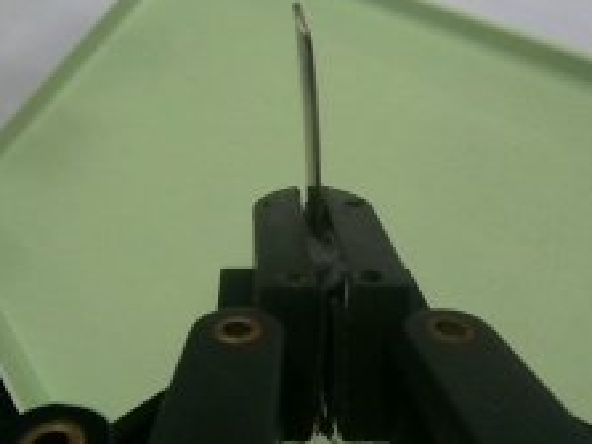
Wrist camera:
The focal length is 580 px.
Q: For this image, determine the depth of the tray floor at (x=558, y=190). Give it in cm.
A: 22.0 cm
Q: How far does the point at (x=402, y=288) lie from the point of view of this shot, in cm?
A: 7.9 cm
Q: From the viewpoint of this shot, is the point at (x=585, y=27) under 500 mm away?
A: yes
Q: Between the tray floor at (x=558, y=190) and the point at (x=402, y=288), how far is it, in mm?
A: 165 mm
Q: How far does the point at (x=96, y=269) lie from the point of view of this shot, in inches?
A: 11.7 in
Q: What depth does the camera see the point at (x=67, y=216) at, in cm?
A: 32.2 cm
